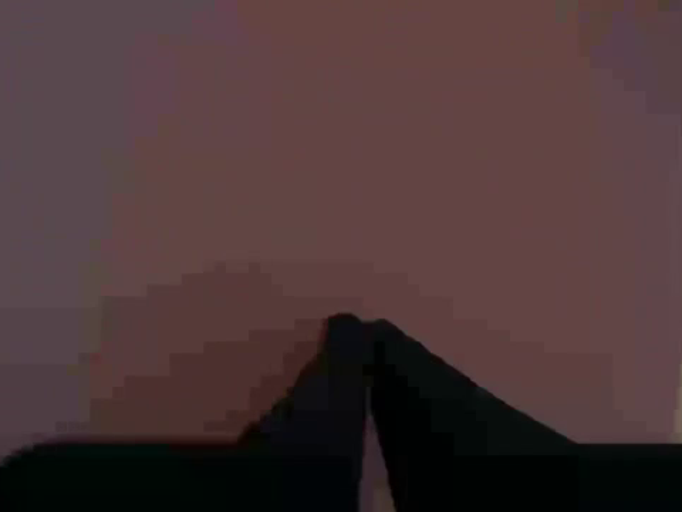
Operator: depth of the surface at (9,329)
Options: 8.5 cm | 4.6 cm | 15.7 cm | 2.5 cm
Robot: 8.5 cm
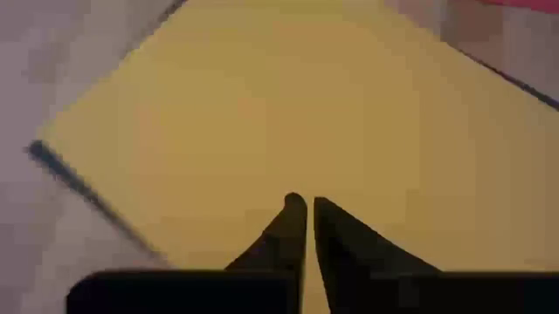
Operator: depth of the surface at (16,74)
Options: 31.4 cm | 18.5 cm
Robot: 18.5 cm
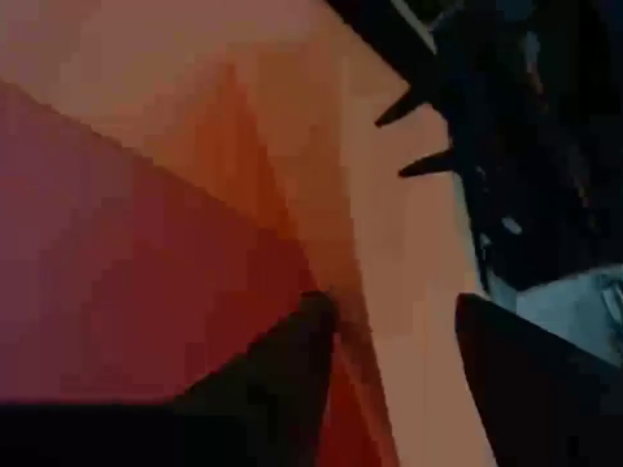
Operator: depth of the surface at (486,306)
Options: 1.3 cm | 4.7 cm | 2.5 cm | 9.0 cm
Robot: 9.0 cm
